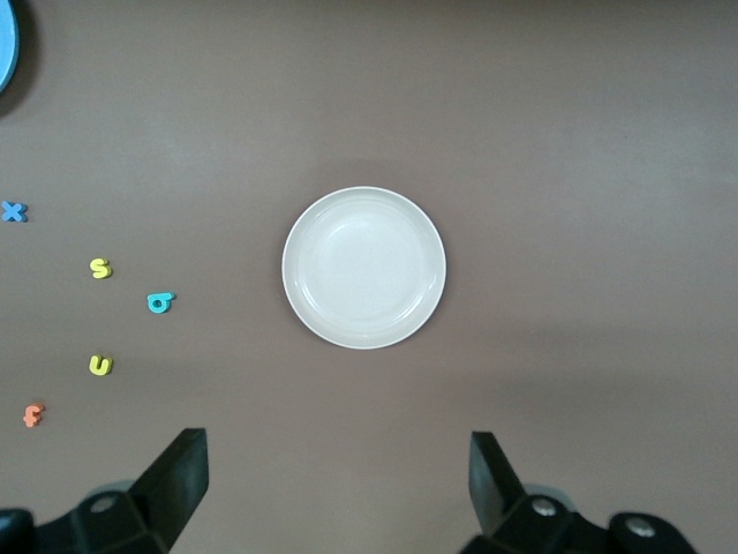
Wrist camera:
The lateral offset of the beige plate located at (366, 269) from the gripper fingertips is 0.7 centimeters right.
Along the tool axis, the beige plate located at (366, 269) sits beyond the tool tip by 40.2 centimeters.
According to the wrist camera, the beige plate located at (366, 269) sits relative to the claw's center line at 2.5 centimeters up.
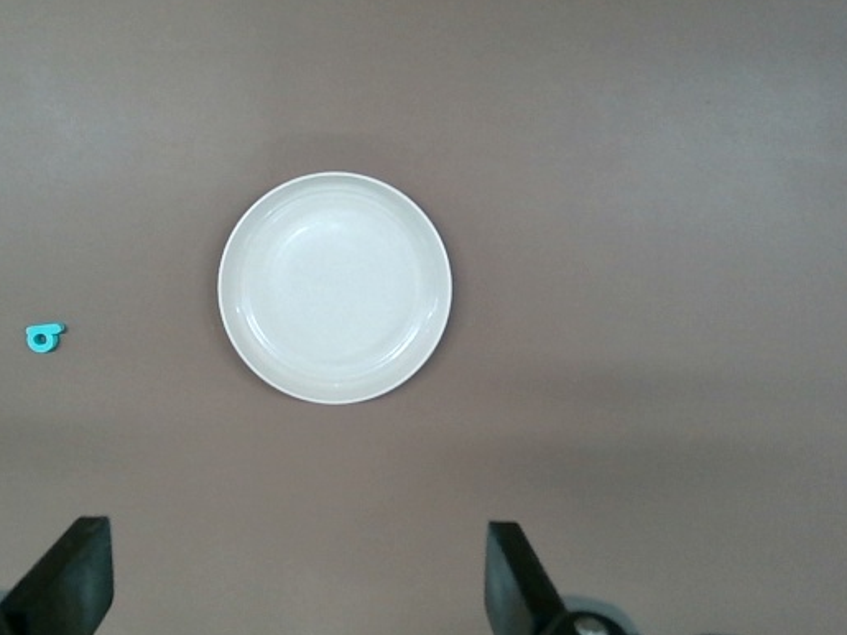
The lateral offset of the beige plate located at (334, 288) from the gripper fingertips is 0.4 centimeters right.
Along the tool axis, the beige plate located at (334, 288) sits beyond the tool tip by 40.2 centimeters.
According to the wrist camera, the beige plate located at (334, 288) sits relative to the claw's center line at 2.7 centimeters up.
